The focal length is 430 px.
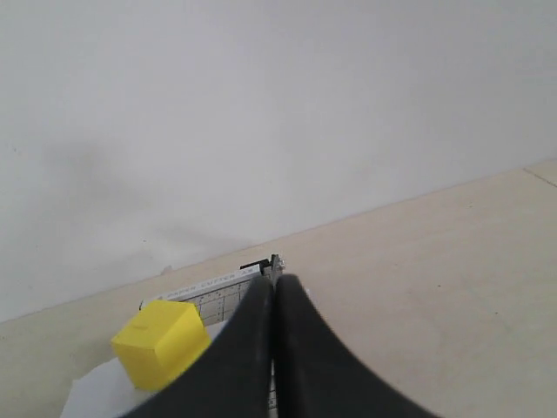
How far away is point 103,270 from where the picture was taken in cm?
71.7

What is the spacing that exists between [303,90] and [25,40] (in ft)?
1.235

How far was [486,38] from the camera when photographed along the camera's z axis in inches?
23.48

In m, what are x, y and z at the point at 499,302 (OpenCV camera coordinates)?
(0.229, 0.119, 0.441)

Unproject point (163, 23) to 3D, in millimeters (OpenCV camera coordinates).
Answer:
(-146, -213, 571)

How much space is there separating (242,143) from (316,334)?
56.7 centimetres

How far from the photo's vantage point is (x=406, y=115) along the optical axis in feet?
2.084

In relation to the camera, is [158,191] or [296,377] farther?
[158,191]

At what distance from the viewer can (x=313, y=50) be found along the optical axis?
593 millimetres

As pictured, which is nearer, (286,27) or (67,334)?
(286,27)

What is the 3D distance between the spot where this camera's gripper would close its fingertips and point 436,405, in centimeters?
31.4

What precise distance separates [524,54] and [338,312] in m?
0.442

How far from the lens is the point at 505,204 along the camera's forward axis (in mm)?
596

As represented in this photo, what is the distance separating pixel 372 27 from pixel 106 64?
0.363 metres

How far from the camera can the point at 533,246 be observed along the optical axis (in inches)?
19.71

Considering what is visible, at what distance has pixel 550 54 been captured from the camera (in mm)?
608

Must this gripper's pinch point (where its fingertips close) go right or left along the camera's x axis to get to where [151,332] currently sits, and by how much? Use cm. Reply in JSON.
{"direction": "left", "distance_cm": 11.6}

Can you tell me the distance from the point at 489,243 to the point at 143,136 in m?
0.488

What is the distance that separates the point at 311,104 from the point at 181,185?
9.18 inches

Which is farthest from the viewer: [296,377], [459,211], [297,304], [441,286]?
[459,211]

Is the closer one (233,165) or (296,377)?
(296,377)

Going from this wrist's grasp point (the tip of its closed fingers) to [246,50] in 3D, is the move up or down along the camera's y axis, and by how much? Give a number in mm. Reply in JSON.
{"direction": "up", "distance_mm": 217}

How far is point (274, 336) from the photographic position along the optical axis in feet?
0.319

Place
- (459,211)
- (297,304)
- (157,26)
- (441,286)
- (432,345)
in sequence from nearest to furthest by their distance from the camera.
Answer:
(297,304) < (432,345) < (441,286) < (157,26) < (459,211)

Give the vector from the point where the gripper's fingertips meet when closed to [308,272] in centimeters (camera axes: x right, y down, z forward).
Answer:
(4.7, 8.6, 47.3)

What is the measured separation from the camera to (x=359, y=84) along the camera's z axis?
0.615 meters

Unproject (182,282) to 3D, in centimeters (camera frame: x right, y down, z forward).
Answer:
(-14.4, 15.3, 67.5)
